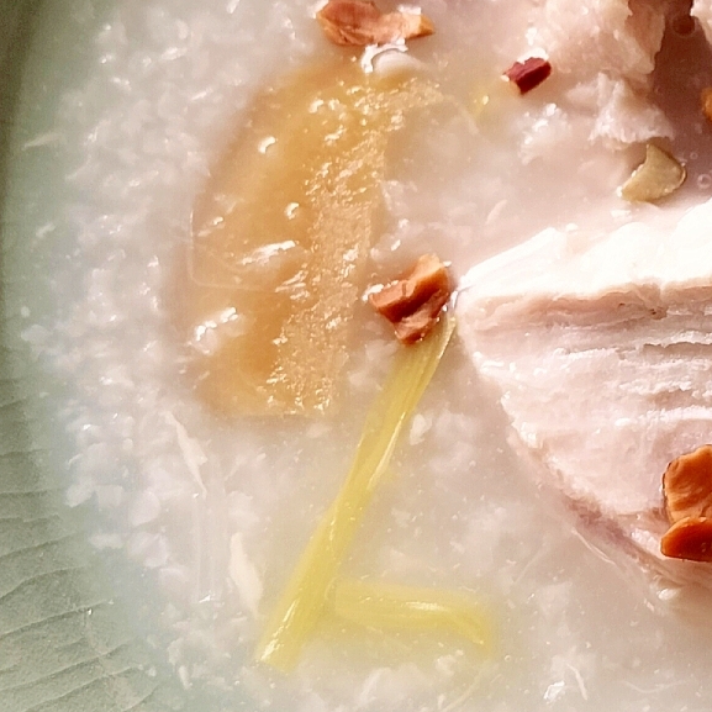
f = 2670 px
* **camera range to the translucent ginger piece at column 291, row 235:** 26 centimetres
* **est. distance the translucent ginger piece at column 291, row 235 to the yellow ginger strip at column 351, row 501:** 3 centimetres
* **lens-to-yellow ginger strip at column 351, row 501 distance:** 25 centimetres
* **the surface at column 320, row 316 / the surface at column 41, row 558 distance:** 3 centimetres
